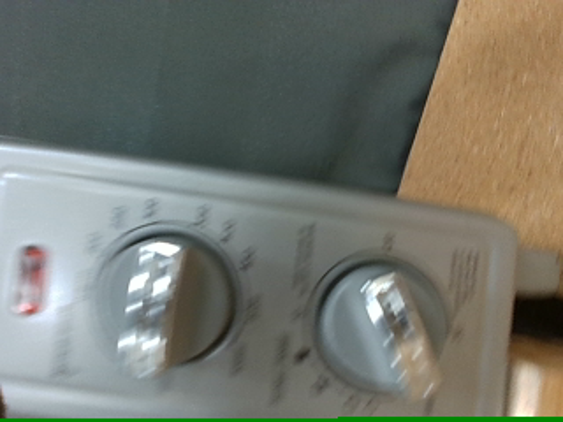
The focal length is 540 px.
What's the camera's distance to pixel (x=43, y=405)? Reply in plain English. Pixel (x=43, y=405) lies at roughly 15.1cm from the camera.
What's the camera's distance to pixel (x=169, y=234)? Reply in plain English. Pixel (x=169, y=234) lies at roughly 15.1cm from the camera.
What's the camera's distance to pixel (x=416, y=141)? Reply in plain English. Pixel (x=416, y=141) lies at roughly 40.8cm from the camera.
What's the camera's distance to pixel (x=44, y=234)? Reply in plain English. Pixel (x=44, y=234) lies at roughly 15.1cm from the camera.
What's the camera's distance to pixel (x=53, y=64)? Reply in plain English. Pixel (x=53, y=64) lies at roughly 39.7cm from the camera.
